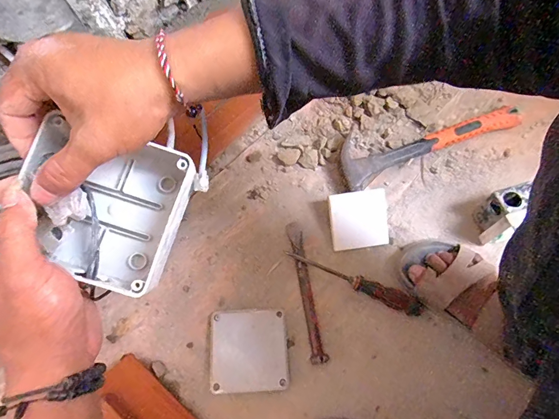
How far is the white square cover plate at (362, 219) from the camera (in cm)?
54.3
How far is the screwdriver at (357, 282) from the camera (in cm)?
51.7
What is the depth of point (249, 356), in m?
0.477
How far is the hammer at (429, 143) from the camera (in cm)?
57.2
